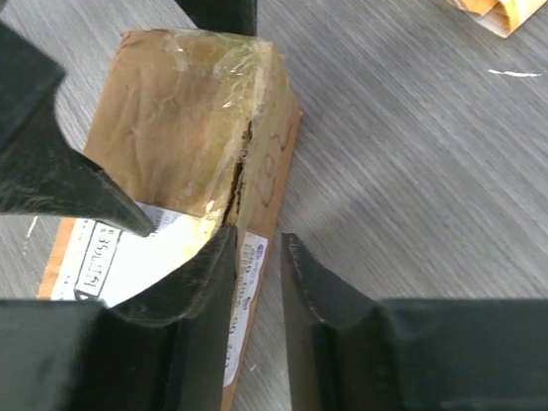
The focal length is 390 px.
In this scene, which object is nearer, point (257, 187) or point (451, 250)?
point (257, 187)

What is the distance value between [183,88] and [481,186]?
15.0 cm

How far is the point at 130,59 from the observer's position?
0.157 metres

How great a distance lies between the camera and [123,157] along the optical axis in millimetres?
153

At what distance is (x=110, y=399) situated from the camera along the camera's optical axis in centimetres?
4.2

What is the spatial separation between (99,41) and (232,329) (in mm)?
215

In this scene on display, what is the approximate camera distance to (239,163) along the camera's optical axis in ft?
0.473

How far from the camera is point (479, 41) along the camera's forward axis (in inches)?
8.09

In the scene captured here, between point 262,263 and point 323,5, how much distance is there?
0.512ft

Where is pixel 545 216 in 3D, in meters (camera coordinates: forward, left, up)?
(0.186, -0.129, -0.005)

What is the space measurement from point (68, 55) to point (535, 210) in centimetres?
30.0

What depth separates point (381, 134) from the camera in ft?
0.684

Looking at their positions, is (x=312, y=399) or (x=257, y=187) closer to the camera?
(x=312, y=399)

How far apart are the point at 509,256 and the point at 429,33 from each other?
125 millimetres

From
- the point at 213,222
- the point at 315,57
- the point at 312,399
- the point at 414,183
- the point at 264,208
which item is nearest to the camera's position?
the point at 312,399

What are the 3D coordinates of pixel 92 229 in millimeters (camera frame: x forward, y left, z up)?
(154, 74, -10)

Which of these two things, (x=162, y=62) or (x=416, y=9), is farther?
(x=416, y=9)

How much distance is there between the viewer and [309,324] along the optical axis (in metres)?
0.069

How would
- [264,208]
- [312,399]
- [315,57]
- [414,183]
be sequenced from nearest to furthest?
[312,399], [264,208], [414,183], [315,57]

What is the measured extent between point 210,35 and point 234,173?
58 millimetres

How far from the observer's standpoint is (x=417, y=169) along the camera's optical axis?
0.662 ft

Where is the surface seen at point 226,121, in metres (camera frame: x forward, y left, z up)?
(0.146, 0.018, 0.032)

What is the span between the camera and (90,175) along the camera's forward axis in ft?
0.311
